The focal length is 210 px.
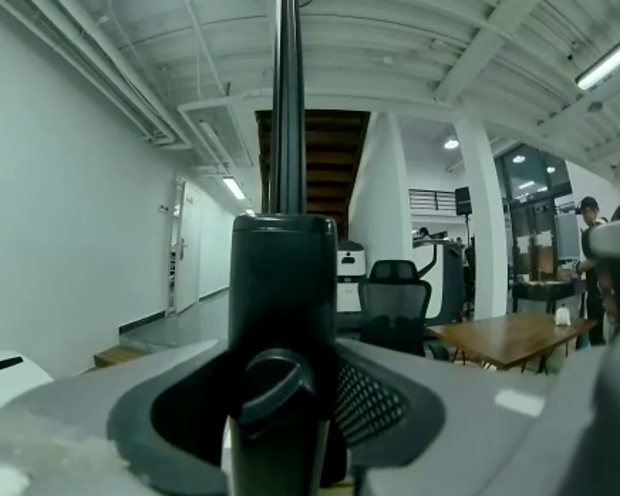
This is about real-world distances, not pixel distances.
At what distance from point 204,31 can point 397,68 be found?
1.660 metres

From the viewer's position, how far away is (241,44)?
121.4 centimetres

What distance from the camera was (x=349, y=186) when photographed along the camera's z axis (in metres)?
2.831

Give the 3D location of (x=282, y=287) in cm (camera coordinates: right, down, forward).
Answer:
(-1.1, 1.7, 9.0)

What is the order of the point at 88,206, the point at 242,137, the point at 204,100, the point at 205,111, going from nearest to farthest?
the point at 88,206, the point at 204,100, the point at 205,111, the point at 242,137

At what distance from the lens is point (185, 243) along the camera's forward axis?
2866 millimetres

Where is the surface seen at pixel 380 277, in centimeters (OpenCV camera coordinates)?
(50.0, 21.3, 153.3)

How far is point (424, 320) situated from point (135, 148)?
10.052 ft

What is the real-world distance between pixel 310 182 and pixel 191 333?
2.392 meters

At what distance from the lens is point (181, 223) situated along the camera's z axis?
2.674 m

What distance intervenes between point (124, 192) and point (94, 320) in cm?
128.6

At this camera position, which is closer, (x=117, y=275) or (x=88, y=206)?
(x=88, y=206)

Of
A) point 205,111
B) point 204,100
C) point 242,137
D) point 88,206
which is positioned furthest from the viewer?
point 242,137

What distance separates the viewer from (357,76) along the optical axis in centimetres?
162.4

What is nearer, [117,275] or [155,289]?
[117,275]

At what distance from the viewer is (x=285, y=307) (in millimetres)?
90

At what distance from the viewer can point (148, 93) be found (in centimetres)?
118.8

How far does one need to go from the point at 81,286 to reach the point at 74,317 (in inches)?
10.55

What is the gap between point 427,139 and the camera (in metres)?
2.856

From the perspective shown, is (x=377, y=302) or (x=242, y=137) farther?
(x=242, y=137)

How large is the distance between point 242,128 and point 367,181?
1.536 meters

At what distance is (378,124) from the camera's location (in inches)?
81.21

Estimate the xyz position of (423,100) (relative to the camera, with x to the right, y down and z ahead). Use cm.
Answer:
(110.9, -132.7, 167.9)
